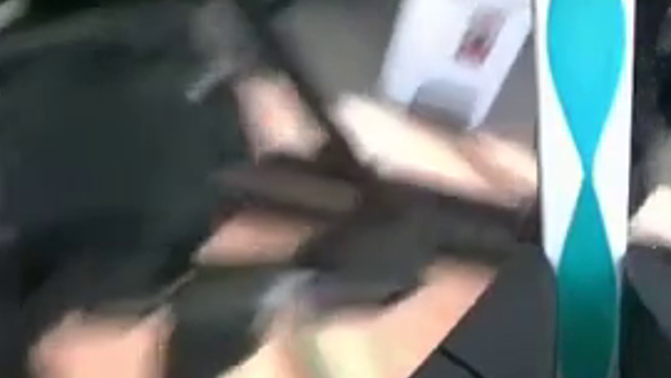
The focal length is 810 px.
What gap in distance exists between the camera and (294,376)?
497 mm

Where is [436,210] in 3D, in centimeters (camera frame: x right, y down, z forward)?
(8.2, 1.7, 64.6)

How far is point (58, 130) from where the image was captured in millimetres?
197

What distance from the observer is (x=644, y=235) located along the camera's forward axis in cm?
69.5

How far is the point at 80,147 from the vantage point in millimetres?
198

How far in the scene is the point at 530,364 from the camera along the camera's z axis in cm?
7.1

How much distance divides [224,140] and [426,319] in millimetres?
380

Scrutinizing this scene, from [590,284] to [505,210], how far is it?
56.7 cm

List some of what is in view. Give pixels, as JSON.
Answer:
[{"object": "handle", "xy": [585, 63]}]

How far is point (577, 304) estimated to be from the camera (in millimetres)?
109

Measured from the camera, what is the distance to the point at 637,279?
8.8 cm

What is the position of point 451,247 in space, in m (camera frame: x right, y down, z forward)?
(0.089, 0.044, 0.609)

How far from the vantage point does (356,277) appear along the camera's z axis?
0.25 m
